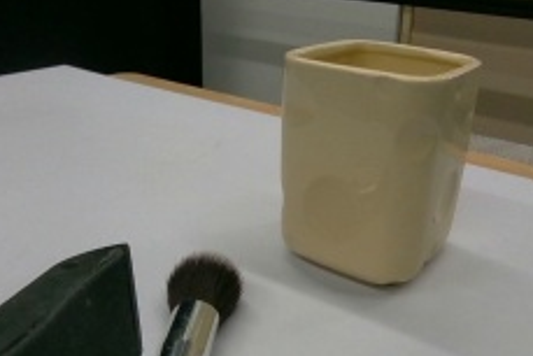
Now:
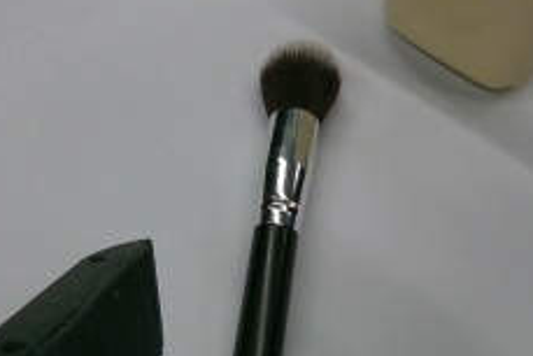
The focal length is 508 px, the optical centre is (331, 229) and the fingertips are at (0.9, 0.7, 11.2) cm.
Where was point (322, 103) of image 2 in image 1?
[219, 296]
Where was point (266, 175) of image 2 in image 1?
[161, 353]
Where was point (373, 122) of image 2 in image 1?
[275, 319]
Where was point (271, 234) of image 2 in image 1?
out of view
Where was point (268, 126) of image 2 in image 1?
[170, 318]
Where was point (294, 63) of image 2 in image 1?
[195, 265]
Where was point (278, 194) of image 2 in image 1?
out of view
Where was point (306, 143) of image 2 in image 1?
[204, 329]
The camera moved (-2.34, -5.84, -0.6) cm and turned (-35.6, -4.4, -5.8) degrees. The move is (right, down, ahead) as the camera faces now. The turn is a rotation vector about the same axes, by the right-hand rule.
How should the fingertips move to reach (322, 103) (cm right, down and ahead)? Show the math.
Same point in image 1: (219, 296)
Lens distortion: small
Corrected for the turn = (219, 296) rotated by (35.6, 4.4, 5.8) degrees = (260, -52)
Parallax in y = -52 - 103 = -155 px
Pixels from centre = -52 - 229 = -281 px
Depth = (focal length * move down - pixels from centre * move ahead) / parallax = (508 * (-5.84) - (-281) * (-0.6)) / (-155) = (-2966.72 - 168.6) / (-155) = -3135.32 / (-155) = 20.2 cm
Right of the camera = (x - centre x) * depth / focal length = (322 - 331) * 20.2 / 508 = -0.4 cm
Down from the camera = (y - centre y) * depth / focal length = (103 - 229) * 20.2 / 508 = -5.0 cm
Offset = (right, down, depth) - fingertips = (-0.4, -5.0, 20.2) - (0.9, 0.7, 11.2) = (-1.3, -5.7, 9.0) cm
Between the fingers? no
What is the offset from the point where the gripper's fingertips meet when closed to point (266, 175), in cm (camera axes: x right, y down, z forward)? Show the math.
Same point in image 1: (161, 353)
Lens distortion: small
Corrected for the turn = (161, 353) rotated by (35.6, 4.4, 5.8) degrees = (201, 9)
Parallax in y = 9 - 175 = -166 px
Pixels from centre = 9 - 229 = -220 px
Depth = (focal length * move down - pixels from centre * move ahead) / parallax = (508 * (-5.84) - (-220) * (-0.6)) / (-166) = (-2966.72 - 132) / (-166) = -3098.72 / (-166) = 18.7 cm
Right of the camera = (x - centre x) * depth / focal length = (266 - 331) * 18.7 / 508 = -2.4 cm
Down from the camera = (y - centre y) * depth / focal length = (175 - 229) * 18.7 / 508 = -2.0 cm
Offset = (right, down, depth) - fingertips = (-2.4, -2.0, 18.7) - (0.9, 0.7, 11.2) = (-3.3, -2.7, 7.5) cm
Between the fingers? no
